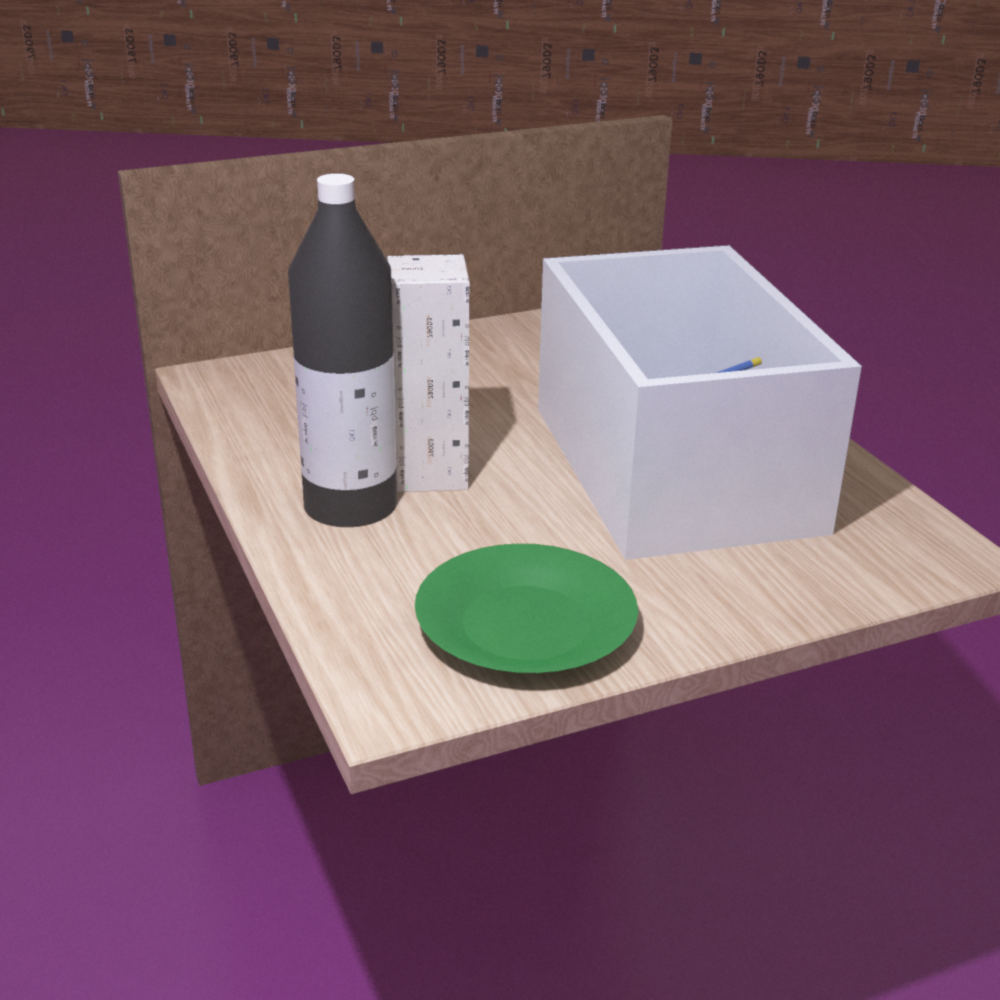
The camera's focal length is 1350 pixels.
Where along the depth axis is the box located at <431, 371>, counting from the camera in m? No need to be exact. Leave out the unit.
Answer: 1.2
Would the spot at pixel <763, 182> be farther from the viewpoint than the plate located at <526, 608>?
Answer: yes
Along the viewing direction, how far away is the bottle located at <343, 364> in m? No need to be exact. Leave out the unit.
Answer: 1.2
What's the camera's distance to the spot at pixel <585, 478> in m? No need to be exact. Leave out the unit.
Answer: 1.3
